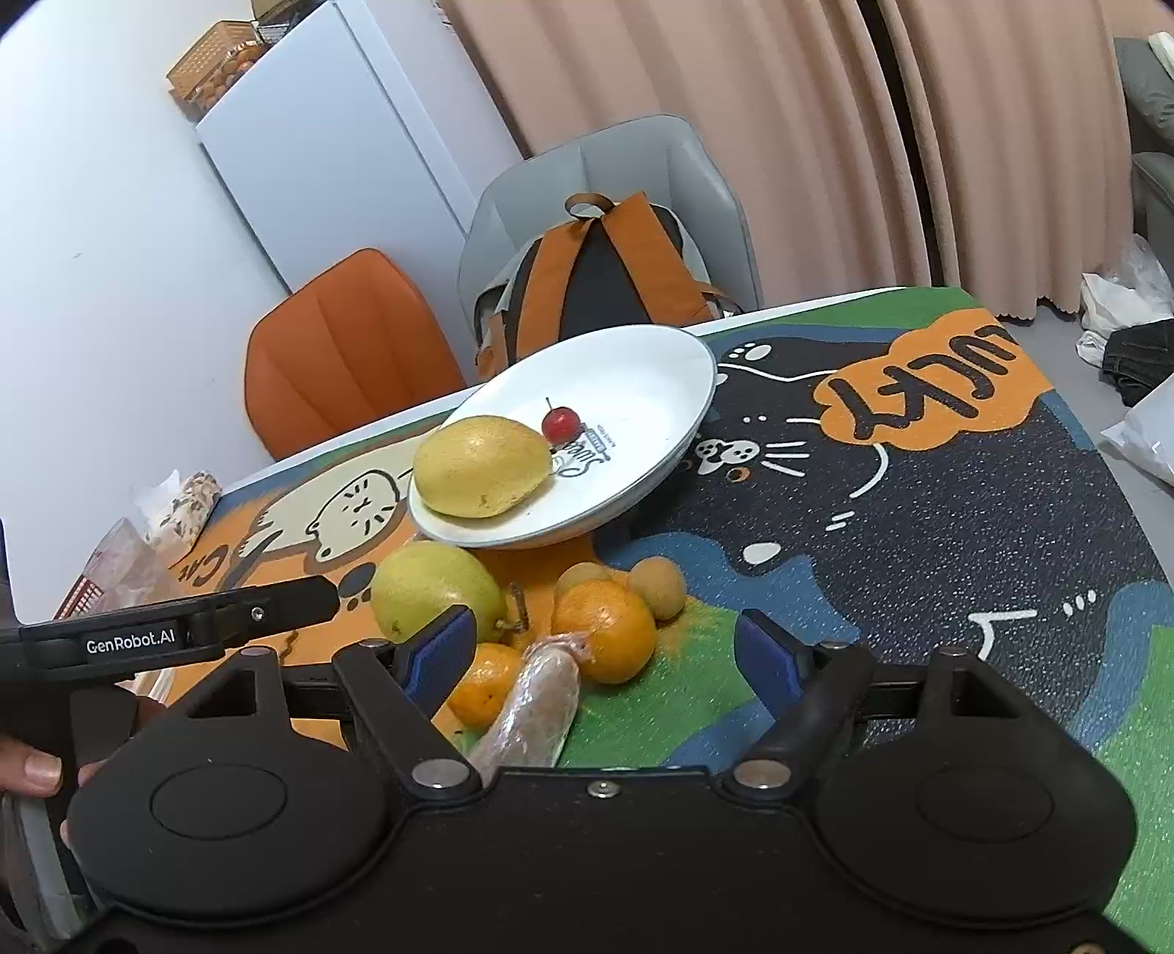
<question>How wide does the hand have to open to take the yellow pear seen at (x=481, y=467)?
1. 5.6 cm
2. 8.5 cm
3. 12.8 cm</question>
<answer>2</answer>
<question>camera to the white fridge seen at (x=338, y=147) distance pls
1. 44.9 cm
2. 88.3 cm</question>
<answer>2</answer>
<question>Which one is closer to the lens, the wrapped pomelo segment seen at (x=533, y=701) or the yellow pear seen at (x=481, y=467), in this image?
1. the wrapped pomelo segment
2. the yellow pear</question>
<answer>1</answer>
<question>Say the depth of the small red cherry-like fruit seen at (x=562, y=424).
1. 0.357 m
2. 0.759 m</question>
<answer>1</answer>
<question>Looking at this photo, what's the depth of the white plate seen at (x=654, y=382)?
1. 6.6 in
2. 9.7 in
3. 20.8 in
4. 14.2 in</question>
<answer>4</answer>
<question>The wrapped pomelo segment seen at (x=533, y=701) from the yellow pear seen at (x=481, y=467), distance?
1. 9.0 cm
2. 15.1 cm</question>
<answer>2</answer>
